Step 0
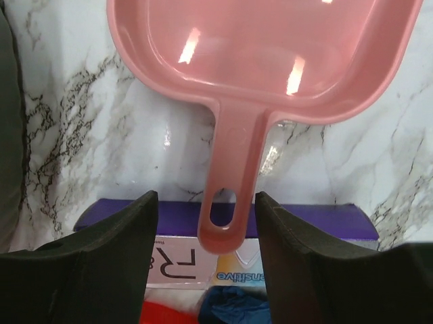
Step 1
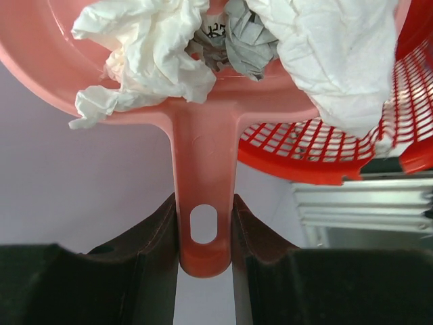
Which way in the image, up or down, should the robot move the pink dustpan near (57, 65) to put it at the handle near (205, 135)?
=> down
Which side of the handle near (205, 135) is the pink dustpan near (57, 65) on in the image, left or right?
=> left
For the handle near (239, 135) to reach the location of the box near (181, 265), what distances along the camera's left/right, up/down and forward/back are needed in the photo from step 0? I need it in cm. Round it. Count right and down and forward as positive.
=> -3, 8, 4
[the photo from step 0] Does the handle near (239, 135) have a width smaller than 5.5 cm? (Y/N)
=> Y.
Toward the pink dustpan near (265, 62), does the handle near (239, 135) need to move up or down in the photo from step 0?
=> up
